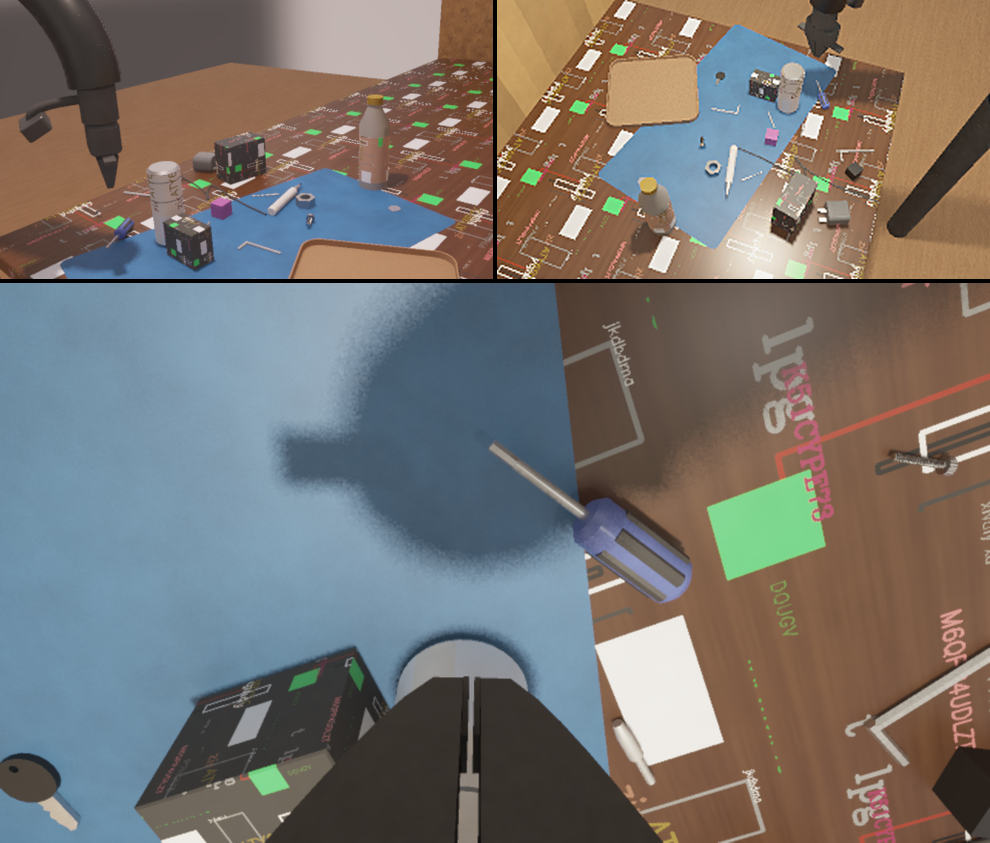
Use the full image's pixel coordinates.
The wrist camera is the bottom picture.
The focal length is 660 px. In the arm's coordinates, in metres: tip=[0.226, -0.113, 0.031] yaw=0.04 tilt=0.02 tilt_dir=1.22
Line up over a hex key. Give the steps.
Hex key: at (919, 699)
Spot straight below the gripper: (473, 492)
Gap right in the image ≈ 0.189 m
Gap up in the image ≈ -0.086 m
Image right, in the arm's axes = (cos(yaw), sin(yaw)) = (cos(0.04), sin(0.04)) = (0.999, 0.040)
Image up, in the arm's axes = (-sin(yaw), cos(yaw)) = (-0.040, 0.999)
Move = gap right × image right + gap up × image up = 0.189 × (0.999, 0.040) + (-0.086) × (-0.040, 0.999) = (0.192, -0.078) m
Target = tip + move = (0.226, -0.113) + (0.192, -0.078) = (0.418, -0.191) m
Distance to move = √(0.192² + (-0.078)²) = 0.207 m
Lined up before moving (within 0.02 m)? 0.207 ≥ 0.02, so no
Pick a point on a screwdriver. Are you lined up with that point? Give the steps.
Screwdriver: at (617, 539)
Spot straight below the gripper: (473, 492)
Gap right in the image ≈ 0.049 m
Gap up in the image ≈ -0.007 m
Image right, in the arm's axes = (cos(yaw), sin(yaw)) = (cos(0.04), sin(0.04)) = (0.999, 0.040)
Image up, in the arm's axes = (-sin(yaw), cos(yaw)) = (-0.040, 0.999)
Move = gap right × image right + gap up × image up = 0.049 × (0.999, 0.040) + (-0.007) × (-0.040, 0.999) = (0.049, -0.005) m
Target = tip + move = (0.226, -0.113) + (0.049, -0.005) = (0.275, -0.118) m
Distance to move = √(0.049² + (-0.005)²) = 0.049 m
Lined up (within 0.02 m)? 0.049 ≥ 0.02, so no
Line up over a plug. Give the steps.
Plug: at (631, 749)
Spot straight below the gripper: (473, 492)
Gap right in the image ≈ 0.070 m
Gap up in the image ≈ -0.111 m
Image right, in the arm's axes = (cos(yaw), sin(yaw)) = (cos(0.04), sin(0.04)) = (0.999, 0.040)
Image up, in the arm's axes = (-sin(yaw), cos(yaw)) = (-0.040, 0.999)
Move = gap right × image right + gap up × image up = 0.070 × (0.999, 0.040) + (-0.111) × (-0.040, 0.999) = (0.074, -0.108) m
Target = tip + move = (0.226, -0.113) + (0.074, -0.108) = (0.300, -0.221) m
Distance to move = √(0.074² + (-0.108)²) = 0.131 m
Lined up before moving (within 0.02 m)? 0.131 ≥ 0.02, so no
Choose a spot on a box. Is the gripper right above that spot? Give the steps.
Box: at (259, 751)
Spot straight below the gripper: (473, 492)
Gap right in the image ≈ -0.071 m
Gap up in the image ≈ -0.075 m
Image right, in the arm's axes = (cos(yaw), sin(yaw)) = (cos(0.04), sin(0.04)) = (0.999, 0.040)
Image up, in the arm's axes = (-sin(yaw), cos(yaw)) = (-0.040, 0.999)
Move = gap right × image right + gap up × image up = -0.071 × (0.999, 0.040) + (-0.075) × (-0.040, 0.999) = (-0.068, -0.078) m
Target = tip + move = (0.226, -0.113) + (-0.068, -0.078) = (0.158, -0.191) m
Distance to move = √((-0.068)² + (-0.078)²) = 0.103 m
Lined up (within 0.02 m)? 0.103 ≥ 0.02, so no
